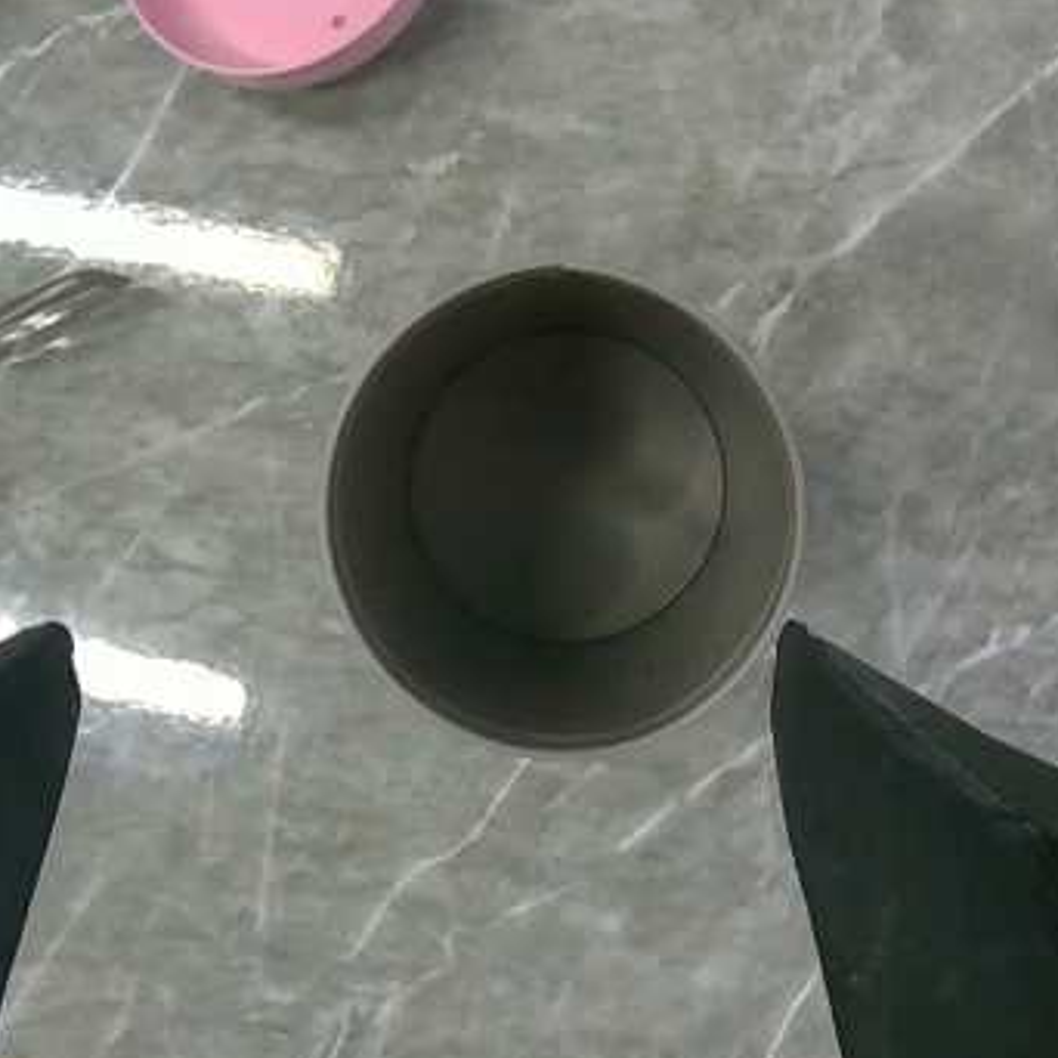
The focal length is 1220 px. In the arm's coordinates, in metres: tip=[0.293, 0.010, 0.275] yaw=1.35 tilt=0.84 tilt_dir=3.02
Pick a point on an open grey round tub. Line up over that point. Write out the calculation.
Open grey round tub: pixel (564, 505)
Spot straight below the gripper: (534, 530)
Error right in the picture ≈ 0.010 m
Error up in the picture ≈ 0.008 m
Picture right, in the arm's axes = (cos(yaw), sin(yaw)) = (cos(1.35), sin(1.35)) = (0.219, 0.976)
Picture up, in the arm's axes = (-sin(yaw), cos(yaw)) = (-0.976, 0.219)
Move = error right × picture right + error up × picture up = 0.010 × (0.219, 0.976) + 0.008 × (-0.976, 0.219) = (-0.006, 0.012) m
Target = tip + move = (0.293, 0.010) + (-0.006, 0.012) = (0.287, 0.022) m
Distance to move = √((-0.006)² + 0.012²) = 0.013 m
Already lined up (within 0.02 m)? 0.013 < 0.02, so yes
